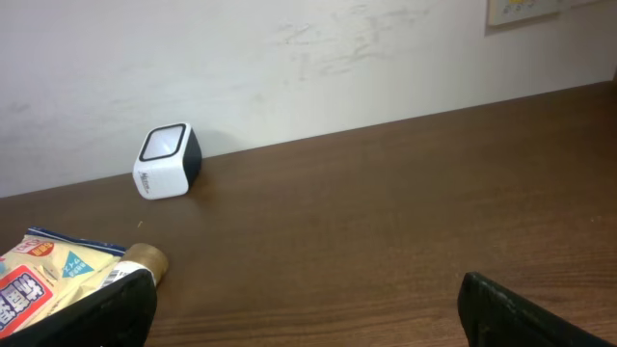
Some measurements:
Q: Please give the horizontal and the vertical move that line up the jaws with the red label located at (26, 293).
A: Left: 254 mm, down: 146 mm.
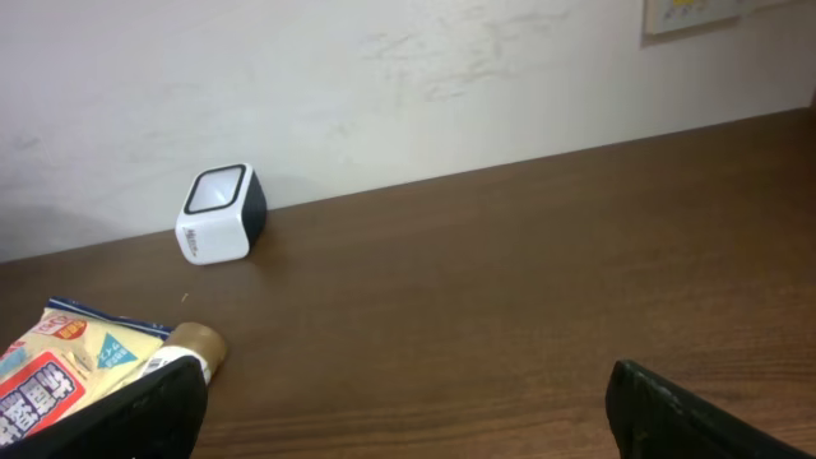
Q: Please give the horizontal and the vertical move that line up the jaws with the red label located at (43, 389).
A: Left: 251 mm, down: 149 mm.
